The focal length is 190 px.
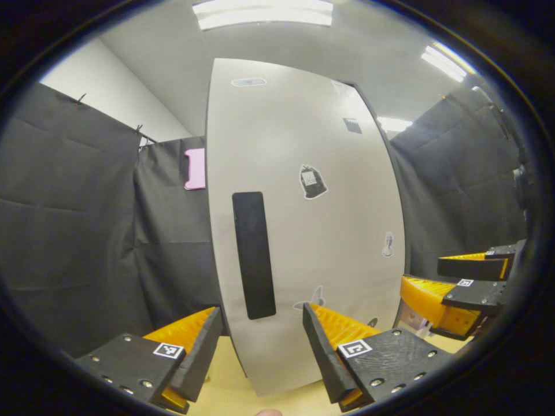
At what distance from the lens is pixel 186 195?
3.475ft

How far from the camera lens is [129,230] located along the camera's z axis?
2.734 feet

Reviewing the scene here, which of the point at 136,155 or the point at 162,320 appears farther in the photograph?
the point at 136,155

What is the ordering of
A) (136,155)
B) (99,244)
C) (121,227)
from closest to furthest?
(99,244)
(121,227)
(136,155)

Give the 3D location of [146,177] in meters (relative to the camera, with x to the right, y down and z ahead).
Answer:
(-0.886, -0.244, 1.018)

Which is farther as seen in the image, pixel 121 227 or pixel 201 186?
pixel 201 186

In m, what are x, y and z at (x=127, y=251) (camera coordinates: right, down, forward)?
(-0.845, 0.281, 0.770)

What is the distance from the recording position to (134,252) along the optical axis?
0.81 m

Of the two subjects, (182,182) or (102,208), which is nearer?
(102,208)

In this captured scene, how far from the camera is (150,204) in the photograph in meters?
0.96

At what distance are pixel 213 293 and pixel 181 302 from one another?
0.20 metres

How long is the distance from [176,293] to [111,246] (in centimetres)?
47.7

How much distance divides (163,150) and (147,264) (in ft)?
3.07

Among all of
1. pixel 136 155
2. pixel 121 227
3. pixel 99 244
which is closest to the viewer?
pixel 99 244

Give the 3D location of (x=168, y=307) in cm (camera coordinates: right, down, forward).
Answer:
(-60.0, 65.0, 77.0)

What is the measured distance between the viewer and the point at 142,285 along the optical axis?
2.489ft

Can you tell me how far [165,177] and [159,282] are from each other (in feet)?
2.52

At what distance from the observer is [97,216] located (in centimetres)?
62.6

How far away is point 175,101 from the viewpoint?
80.20 inches

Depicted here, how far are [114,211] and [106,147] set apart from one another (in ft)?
1.59

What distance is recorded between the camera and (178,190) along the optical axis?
1.06 meters

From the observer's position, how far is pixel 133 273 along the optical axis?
749 millimetres

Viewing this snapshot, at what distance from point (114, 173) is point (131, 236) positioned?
1.533ft
